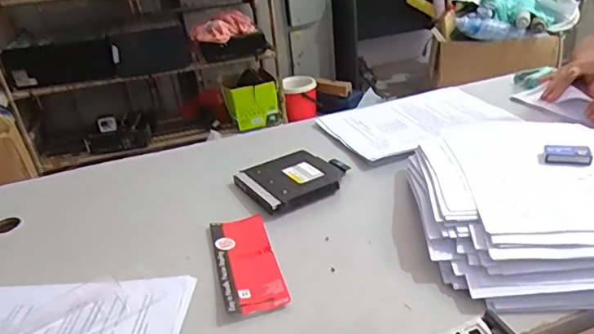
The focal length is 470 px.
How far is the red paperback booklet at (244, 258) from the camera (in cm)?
57.0
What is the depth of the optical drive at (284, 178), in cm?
71.5
